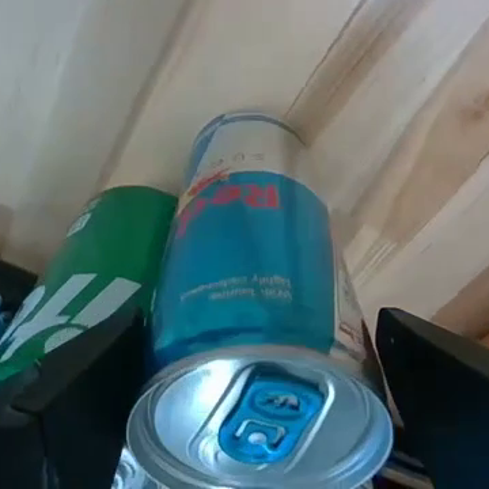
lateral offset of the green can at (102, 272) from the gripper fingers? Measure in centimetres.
5.2 cm to the left.
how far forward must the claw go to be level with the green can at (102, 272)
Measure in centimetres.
Approximately 4.4 cm.
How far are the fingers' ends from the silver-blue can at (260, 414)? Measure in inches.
Approximately 1.1 in.
